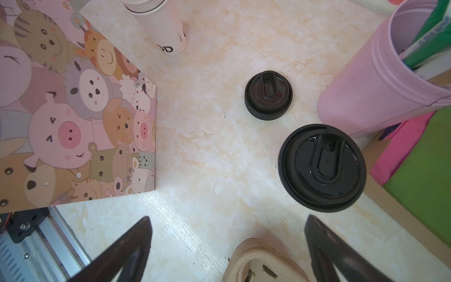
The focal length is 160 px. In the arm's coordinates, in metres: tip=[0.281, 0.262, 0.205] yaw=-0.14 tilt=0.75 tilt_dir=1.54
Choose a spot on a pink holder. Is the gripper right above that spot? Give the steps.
Pink holder: pixel (365, 93)
Where the gripper would land: (238, 198)
Offset right in the picture ≈ 0.163 m
Offset up in the picture ≈ 0.124 m
Picture right, in the arm's axes = (cos(yaw), sin(yaw)) = (cos(-0.14), sin(-0.14)) = (0.990, -0.140)
Picture up, in the arm's axes = (-sin(yaw), cos(yaw)) = (0.140, 0.990)
Move = offset right × picture right + offset up × picture up = 0.163 × (0.990, -0.140) + 0.124 × (0.140, 0.990) = (0.179, 0.100) m
Target = tip + move = (0.281, 0.262) + (0.179, 0.100) = (0.460, 0.362) m
Length of the move = √(0.179² + 0.100²) = 0.205 m
Lined up (within 0.02 m)? 0.205 ≥ 0.02, so no
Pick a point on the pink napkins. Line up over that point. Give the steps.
Pink napkins: pixel (399, 143)
Where the gripper would land: (238, 198)
Offset right in the picture ≈ 0.244 m
Offset up in the picture ≈ 0.078 m
Picture right, in the arm's axes = (cos(yaw), sin(yaw)) = (cos(-0.14), sin(-0.14)) = (0.990, -0.140)
Picture up, in the arm's axes = (-sin(yaw), cos(yaw)) = (0.140, 0.990)
Move = offset right × picture right + offset up × picture up = 0.244 × (0.990, -0.140) + 0.078 × (0.140, 0.990) = (0.252, 0.043) m
Target = tip + move = (0.281, 0.262) + (0.252, 0.043) = (0.533, 0.305) m
Length of the move = √(0.252² + 0.043²) = 0.256 m
Lined up already (within 0.02 m)? 0.256 ≥ 0.02, so no
